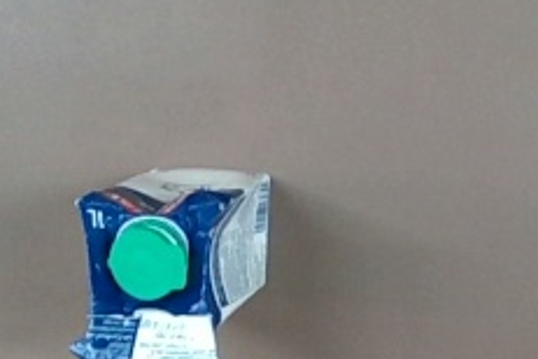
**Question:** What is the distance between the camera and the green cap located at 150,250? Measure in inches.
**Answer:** 14.2 inches

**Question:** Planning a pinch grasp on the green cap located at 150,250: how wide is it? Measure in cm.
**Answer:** 3.3 centimeters

